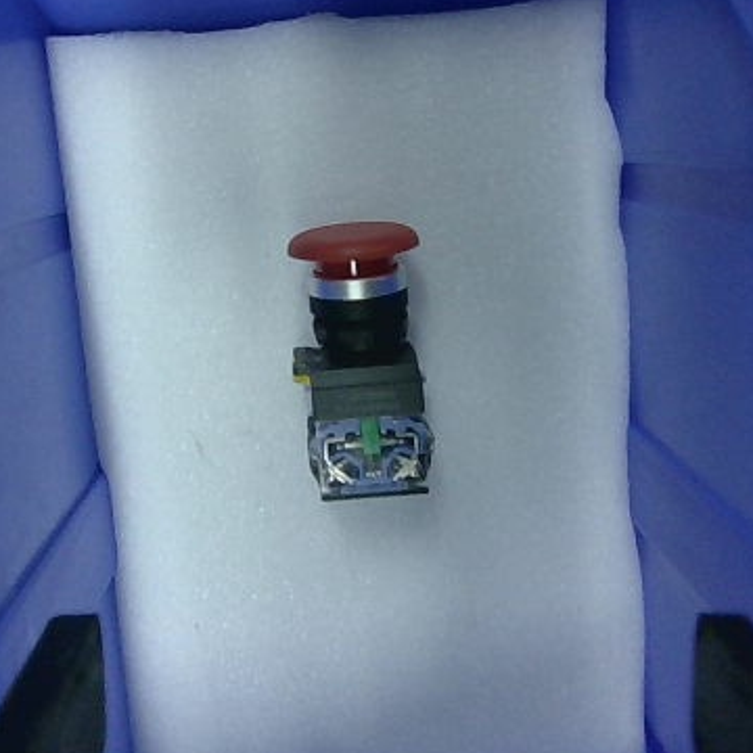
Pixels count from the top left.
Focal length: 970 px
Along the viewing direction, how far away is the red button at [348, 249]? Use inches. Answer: 10.5
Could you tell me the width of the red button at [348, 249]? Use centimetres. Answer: 1.6
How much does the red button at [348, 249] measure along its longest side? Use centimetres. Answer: 3.4
